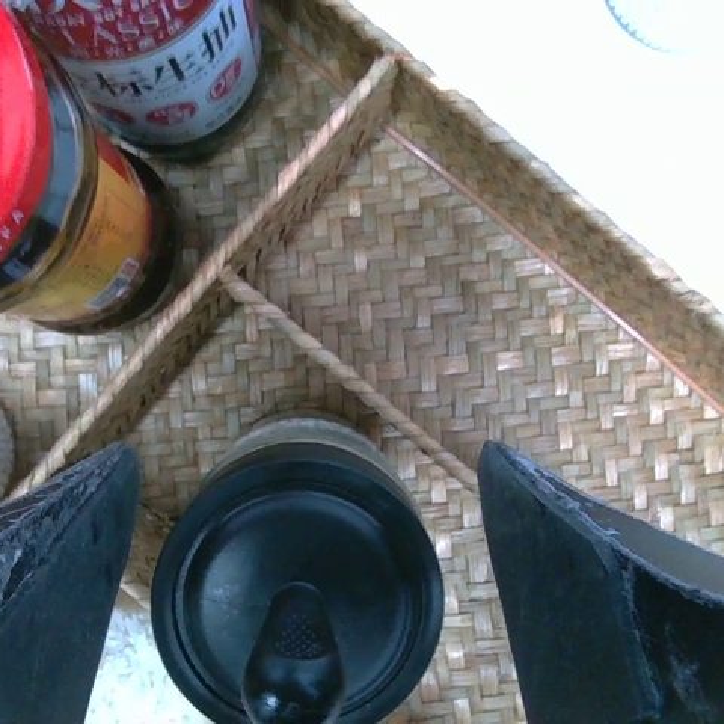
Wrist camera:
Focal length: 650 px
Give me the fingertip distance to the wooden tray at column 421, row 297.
The straight-line distance between the gripper tips and the wooden tray at column 421, row 297 is 11.5cm.

